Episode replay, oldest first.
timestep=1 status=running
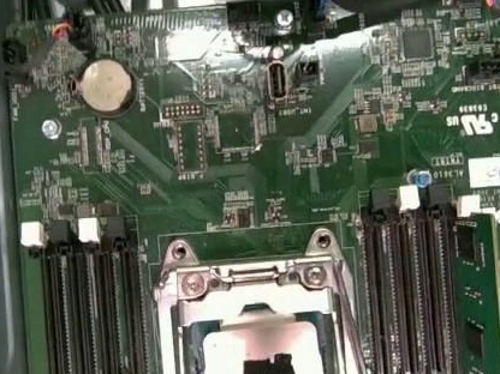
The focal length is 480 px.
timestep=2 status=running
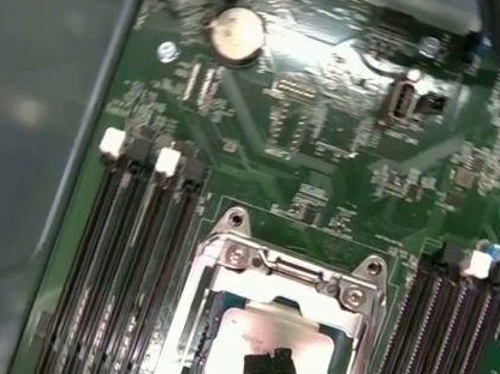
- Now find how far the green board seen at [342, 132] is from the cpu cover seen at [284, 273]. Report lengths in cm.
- 5.8 centimeters
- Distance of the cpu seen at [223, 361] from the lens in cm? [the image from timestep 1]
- 17.7 centimeters
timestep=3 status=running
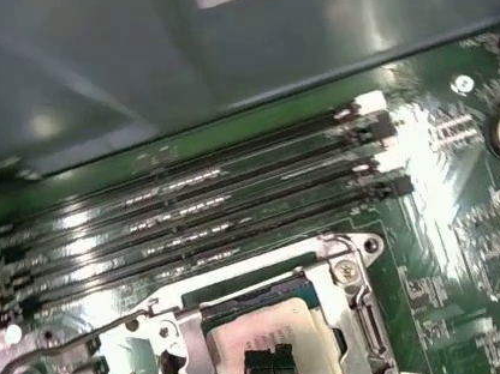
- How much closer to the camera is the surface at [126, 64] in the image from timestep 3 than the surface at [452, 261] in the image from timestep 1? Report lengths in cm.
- 8.7 centimeters
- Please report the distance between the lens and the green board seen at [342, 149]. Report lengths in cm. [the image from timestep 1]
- 18.8 centimeters
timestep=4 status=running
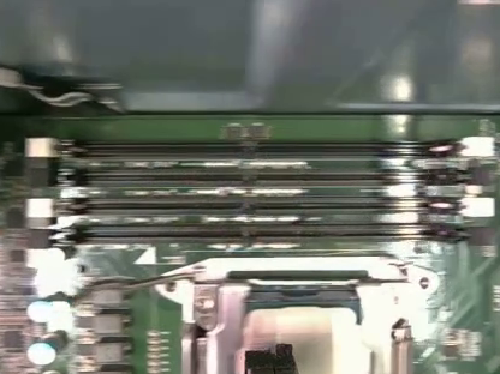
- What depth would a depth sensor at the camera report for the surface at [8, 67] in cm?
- 12.8 centimeters
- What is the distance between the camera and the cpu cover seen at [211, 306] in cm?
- 17.2 centimeters
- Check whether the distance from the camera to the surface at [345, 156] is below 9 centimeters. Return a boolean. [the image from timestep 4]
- false
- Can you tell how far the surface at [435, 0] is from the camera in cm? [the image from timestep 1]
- 19.0 centimeters
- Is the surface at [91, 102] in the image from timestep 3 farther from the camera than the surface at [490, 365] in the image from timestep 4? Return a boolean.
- false
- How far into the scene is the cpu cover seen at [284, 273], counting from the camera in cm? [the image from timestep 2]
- 17.8 centimeters
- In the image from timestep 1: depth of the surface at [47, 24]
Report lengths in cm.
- 18.7 centimeters
